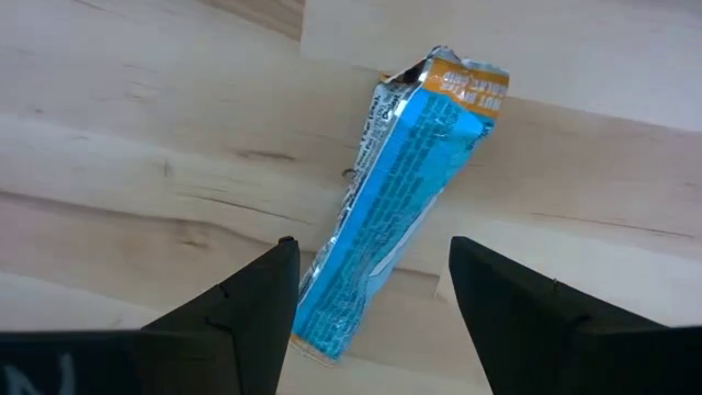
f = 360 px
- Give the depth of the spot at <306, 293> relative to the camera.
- about 0.128 m
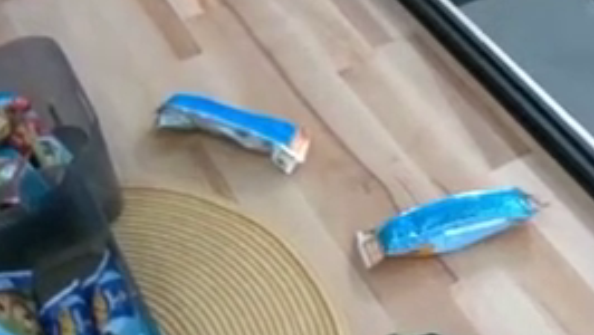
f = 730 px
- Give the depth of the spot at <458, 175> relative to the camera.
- about 0.556 m
